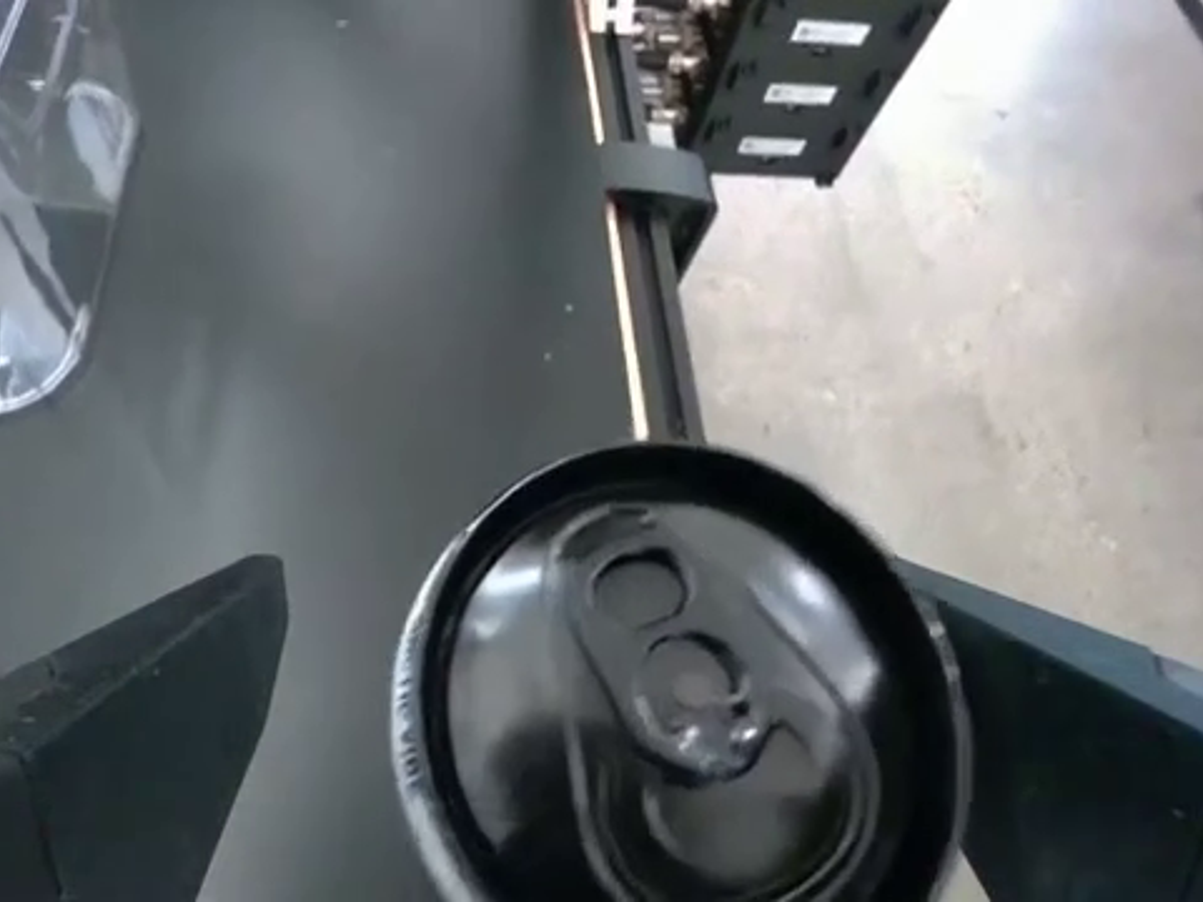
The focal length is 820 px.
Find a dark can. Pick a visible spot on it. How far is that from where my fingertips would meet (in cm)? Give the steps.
Where the fingertips would meet: pixel (578, 600), depth ≈ 11.0 cm
Dark can: pixel (682, 725), depth ≈ 7.4 cm
Forward = object depth - fingertip depth = 7.4 - 11.0 = -3.6 cm
Right of the fingertips ≈ 0.6 cm
Down from the fingertips ≈ 0.5 cm
Total distance = √(forward² + right² + down²) = √((-3.6)² + 0.6² + 0.5²) = 3.7 cm
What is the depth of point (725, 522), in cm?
8.4
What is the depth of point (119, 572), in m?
0.23
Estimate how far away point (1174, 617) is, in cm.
120.3
